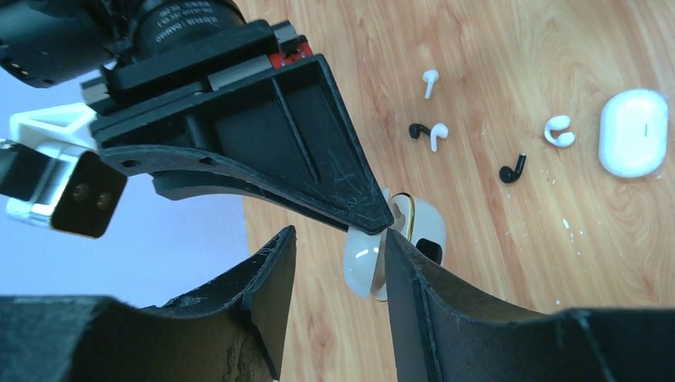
Straight-line distance, the point at (249, 177) to the case at (422, 227)? Measure in cm. 8.1
Please tell me the depth of the case at (422, 227) as seen from the camera. Measure in cm. 16.1
What depth does the camera see the point at (640, 76) at? Measure in cm. 27.3
